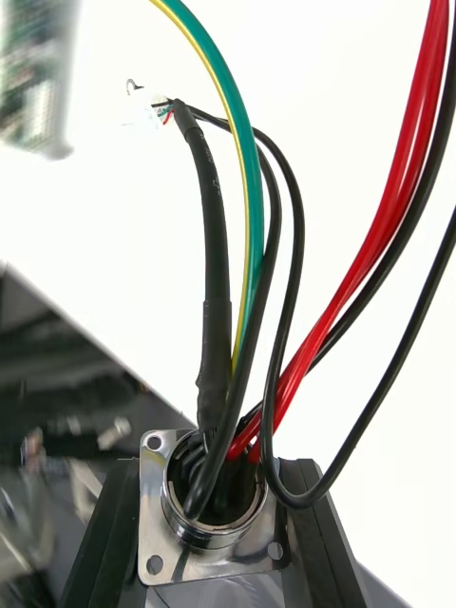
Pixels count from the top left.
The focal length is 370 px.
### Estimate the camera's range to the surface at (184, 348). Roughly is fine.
The distance from the camera to the surface at (184, 348) is 0.48 m.

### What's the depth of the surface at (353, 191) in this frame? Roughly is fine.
The surface at (353, 191) lies at roughly 0.34 m from the camera.

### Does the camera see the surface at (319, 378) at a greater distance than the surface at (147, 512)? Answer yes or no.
Yes

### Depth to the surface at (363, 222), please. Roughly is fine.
The z-distance from the camera to the surface at (363, 222) is 0.33 m.

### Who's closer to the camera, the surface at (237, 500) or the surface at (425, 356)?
Of the surface at (237, 500) and the surface at (425, 356), the lower depth value goes to the surface at (237, 500).

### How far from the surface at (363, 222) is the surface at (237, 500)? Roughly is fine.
The segment joining the surface at (237, 500) and the surface at (363, 222) has a length of 0.30 m.

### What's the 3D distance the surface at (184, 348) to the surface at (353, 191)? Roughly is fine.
The distance from the surface at (184, 348) to the surface at (353, 191) is 0.27 m.

